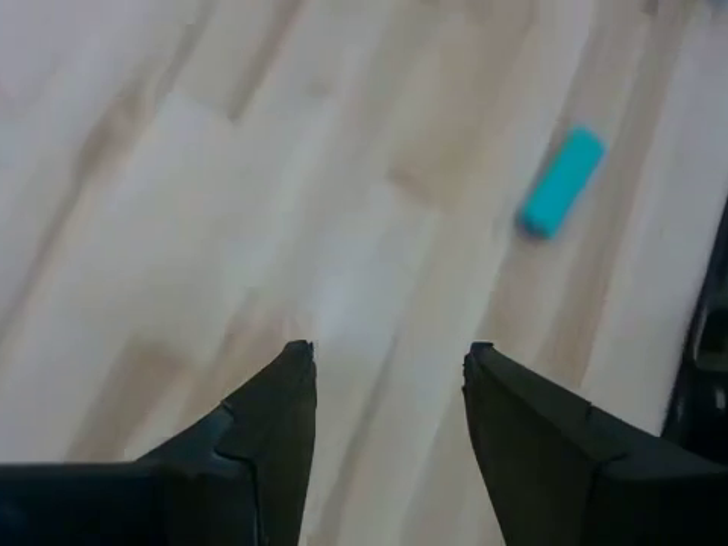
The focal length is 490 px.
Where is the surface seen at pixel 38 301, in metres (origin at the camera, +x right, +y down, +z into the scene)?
(-0.165, 0.014, 0.241)

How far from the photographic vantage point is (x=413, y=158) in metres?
0.300

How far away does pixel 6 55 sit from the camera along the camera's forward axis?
25.2cm

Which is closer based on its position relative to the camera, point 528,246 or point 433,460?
point 433,460

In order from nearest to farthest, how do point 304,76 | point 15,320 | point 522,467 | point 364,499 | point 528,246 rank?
1. point 522,467
2. point 15,320
3. point 364,499
4. point 304,76
5. point 528,246

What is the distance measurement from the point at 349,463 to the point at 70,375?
0.501 feet

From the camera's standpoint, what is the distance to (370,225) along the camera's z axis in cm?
28.9

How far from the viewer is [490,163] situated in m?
0.313

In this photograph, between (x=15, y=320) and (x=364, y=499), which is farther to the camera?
(x=364, y=499)

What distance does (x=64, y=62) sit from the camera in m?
0.259

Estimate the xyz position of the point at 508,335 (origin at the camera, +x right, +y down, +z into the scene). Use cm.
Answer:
(8.8, 3.8, 30.1)

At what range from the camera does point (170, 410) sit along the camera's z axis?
0.250 meters

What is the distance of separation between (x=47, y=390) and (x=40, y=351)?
20mm

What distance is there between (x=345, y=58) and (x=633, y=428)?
28.0cm

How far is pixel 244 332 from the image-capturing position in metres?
0.264

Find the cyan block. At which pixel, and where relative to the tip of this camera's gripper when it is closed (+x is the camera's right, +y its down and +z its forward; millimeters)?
[563,181], offset (117, -77, 199)

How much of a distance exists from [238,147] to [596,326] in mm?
246

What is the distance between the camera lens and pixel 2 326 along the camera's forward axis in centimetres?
23.6
